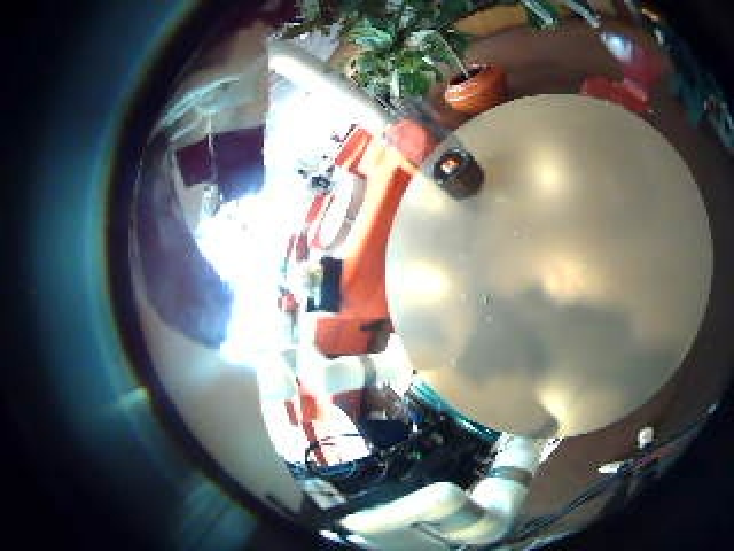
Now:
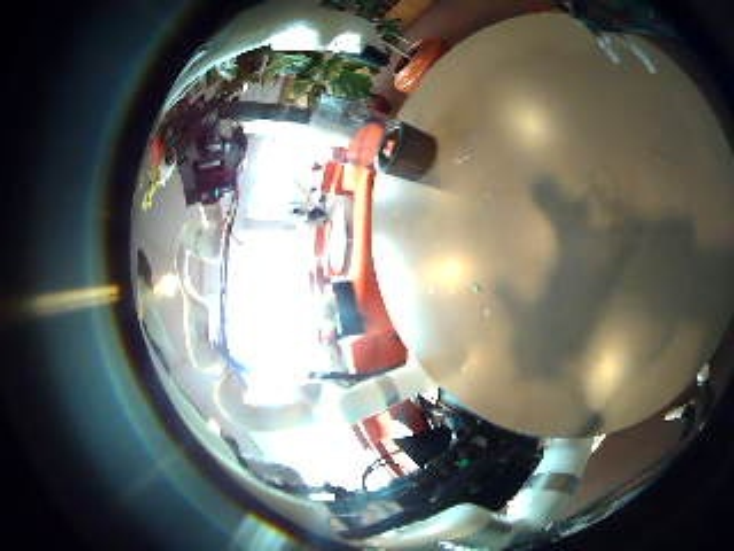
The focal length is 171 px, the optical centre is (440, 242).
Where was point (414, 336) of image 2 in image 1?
[410, 327]
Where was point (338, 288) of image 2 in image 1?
[327, 262]
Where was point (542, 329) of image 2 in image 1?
[529, 341]
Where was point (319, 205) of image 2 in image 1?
[325, 175]
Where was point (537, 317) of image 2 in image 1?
[528, 331]
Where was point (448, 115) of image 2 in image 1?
[502, 158]
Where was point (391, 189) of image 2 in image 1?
[428, 196]
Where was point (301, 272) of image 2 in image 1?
[283, 232]
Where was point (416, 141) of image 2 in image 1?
[472, 170]
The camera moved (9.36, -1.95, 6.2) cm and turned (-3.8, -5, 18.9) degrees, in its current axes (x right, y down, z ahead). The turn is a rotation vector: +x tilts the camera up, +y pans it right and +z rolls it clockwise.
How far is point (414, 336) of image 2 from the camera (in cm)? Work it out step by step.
Same point in image 1: (410, 327)
Lens distortion: too large to triangulate
Depth ≈ 38.2 cm
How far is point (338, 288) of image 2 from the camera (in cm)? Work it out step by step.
Same point in image 1: (327, 262)
Lens distortion: too large to triangulate
Depth ≈ 99.0 cm
